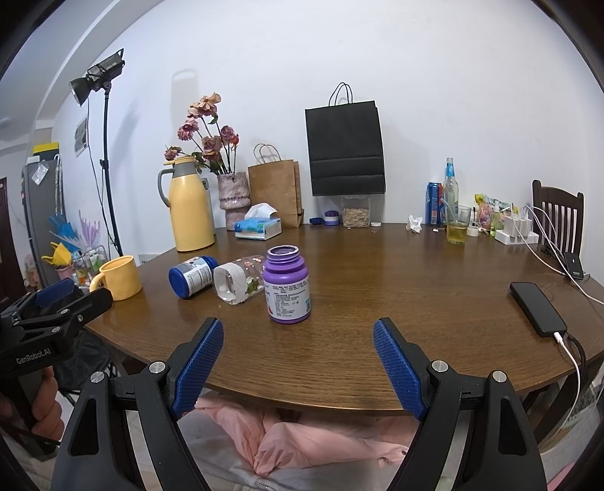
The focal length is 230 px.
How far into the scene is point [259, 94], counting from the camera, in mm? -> Approximately 809 millimetres.
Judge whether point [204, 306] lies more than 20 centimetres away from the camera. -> Yep.
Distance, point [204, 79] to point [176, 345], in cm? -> Approximately 118.1 centimetres.
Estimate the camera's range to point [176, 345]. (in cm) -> Approximately 27.7 centimetres.
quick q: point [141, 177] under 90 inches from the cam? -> Yep.
